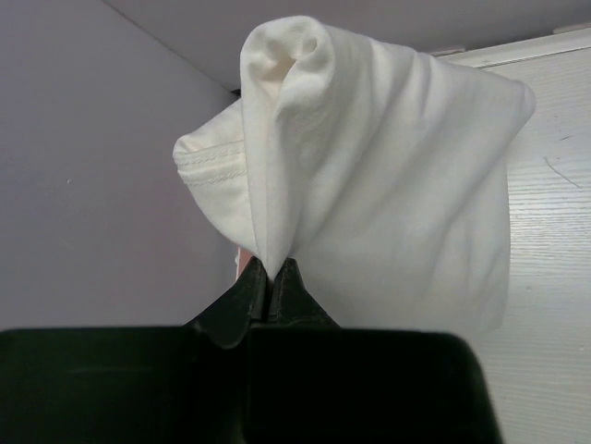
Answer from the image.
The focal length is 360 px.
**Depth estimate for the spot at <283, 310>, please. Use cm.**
About 8.9 cm

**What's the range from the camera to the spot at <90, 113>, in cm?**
About 31.3 cm

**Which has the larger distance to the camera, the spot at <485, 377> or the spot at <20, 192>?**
The spot at <485, 377>

